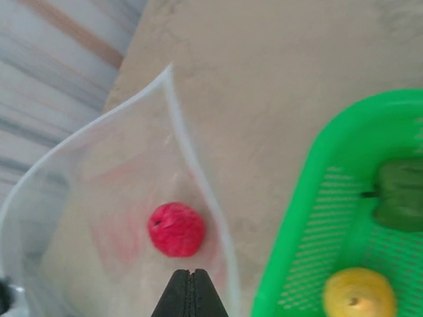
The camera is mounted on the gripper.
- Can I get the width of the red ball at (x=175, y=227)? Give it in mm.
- About 75 mm.
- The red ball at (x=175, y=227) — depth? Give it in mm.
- About 401 mm.
